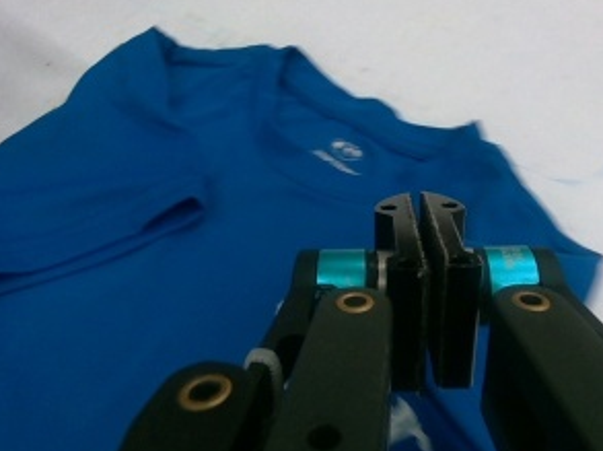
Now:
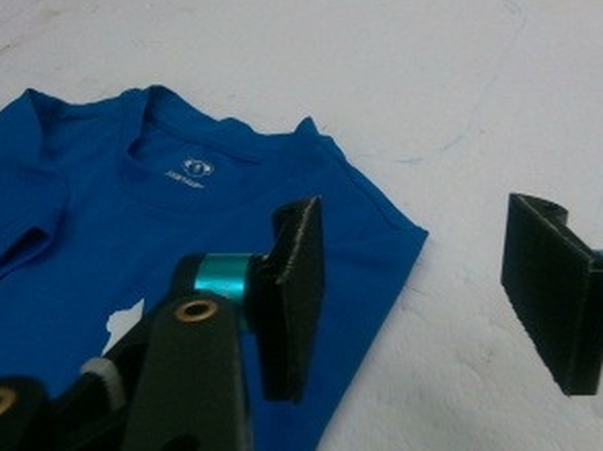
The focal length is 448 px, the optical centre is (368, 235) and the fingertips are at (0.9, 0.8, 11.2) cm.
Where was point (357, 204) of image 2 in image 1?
[530, 223]
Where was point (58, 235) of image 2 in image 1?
[209, 206]
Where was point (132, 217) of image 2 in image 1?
[283, 196]
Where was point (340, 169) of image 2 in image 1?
[514, 184]
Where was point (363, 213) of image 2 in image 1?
[535, 233]
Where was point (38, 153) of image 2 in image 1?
[166, 103]
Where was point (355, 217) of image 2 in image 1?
[528, 236]
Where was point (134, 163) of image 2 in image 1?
[284, 137]
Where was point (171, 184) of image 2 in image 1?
[322, 165]
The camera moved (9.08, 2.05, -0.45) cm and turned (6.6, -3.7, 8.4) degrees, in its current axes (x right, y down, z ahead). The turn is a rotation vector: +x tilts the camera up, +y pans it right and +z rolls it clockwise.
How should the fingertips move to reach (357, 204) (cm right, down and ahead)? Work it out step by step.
Match in image 1: (530, 223)
Lens distortion: small
With the camera's turn undone = (530, 223) rotated by (-6.6, 3.7, -8.4) degrees = (564, 249)
Shift in x = 564 - 357 = 207 px
Pixels from centre = 564 - 368 = 196 px
Depth = (focal length * move right - pixels from centre * move ahead) / shift = (448 * 9.08 - 196 * (-0.45)) / 207 = (4067.84 - (-88.2)) / 207 = 4156.04 / 207 = 20.1 cm
Right of the camera = (x - centre x) * depth / focal length = (357 - 368) * 20.1 / 448 = -0.5 cm
Down from the camera = (y - centre y) * depth / focal length = (204 - 235) * 20.1 / 448 = -1.4 cm
From the fingertips = (right, down, depth) - fingertips = (-0.5, -1.4, 20.1) - (0.9, 0.8, 11.2) = (-1.4, -2.2, 8.9) cm
If I closed now, would that point be between the fingertips? no
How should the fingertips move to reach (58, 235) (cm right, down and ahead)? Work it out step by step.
Match in image 1: (209, 206)
Lens distortion: small
With the camera's turn undone = (209, 206) rotated by (-6.6, 3.7, -8.4) degrees = (242, 279)
Shift in x = 242 - 58 = 184 px
Pixels from centre = 242 - 368 = -126 px
Depth = (focal length * move right - pixels from centre * move ahead) / shift = (448 * 9.08 - (-126) * (-0.45)) / 184 = (4067.84 - 56.7) / 184 = 4011.14 / 184 = 21.8 cm
Right of the camera = (x - centre x) * depth / focal length = (58 - 368) * 21.8 / 448 = -15.1 cm
Down from the camera = (y - centre y) * depth / focal length = (235 - 235) * 21.8 / 448 = 0.0 cm
From the fingertips = (right, down, depth) - fingertips = (-15.1, 0.0, 21.8) - (0.9, 0.8, 11.2) = (-16.0, -0.8, 10.6) cm
If I closed now, would that point be between the fingertips? no
